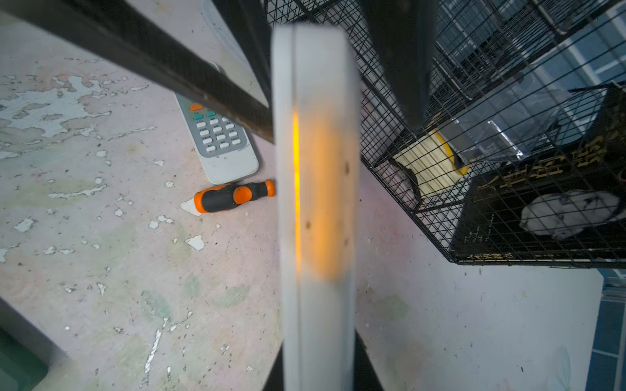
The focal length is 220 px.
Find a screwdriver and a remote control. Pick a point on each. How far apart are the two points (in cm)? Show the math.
Screwdriver: at (222, 197), depth ≈ 22.0 cm
Remote control: at (225, 150), depth ≈ 23.9 cm
Offset across the image ≈ 4.9 cm
Depth offset = 23.9 - 22.0 = 1.9 cm
Total distance = √(offset across the image² + depth offset²) = √(4.9² + 1.9²) = 5.3 cm
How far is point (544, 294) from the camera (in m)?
0.39
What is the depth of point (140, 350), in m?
0.20
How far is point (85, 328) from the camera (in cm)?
18.6
